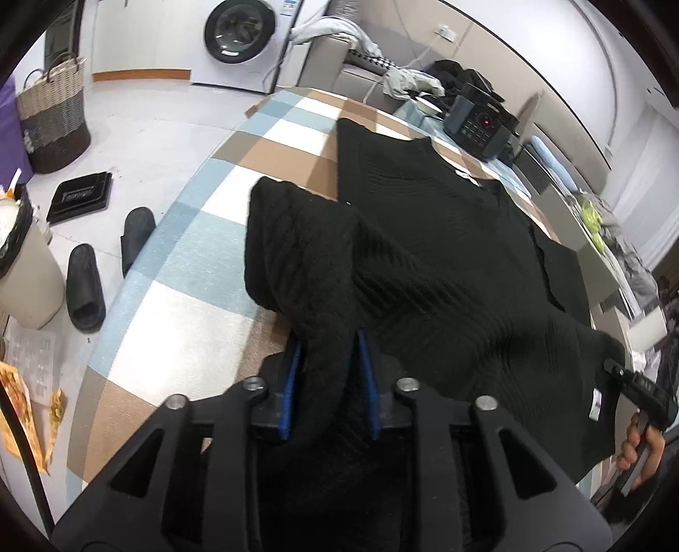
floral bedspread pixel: Not in this picture.
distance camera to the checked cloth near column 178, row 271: 13.9 cm.
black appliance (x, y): column 479, row 125
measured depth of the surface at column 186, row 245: 15.1 cm.
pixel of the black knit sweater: column 424, row 237
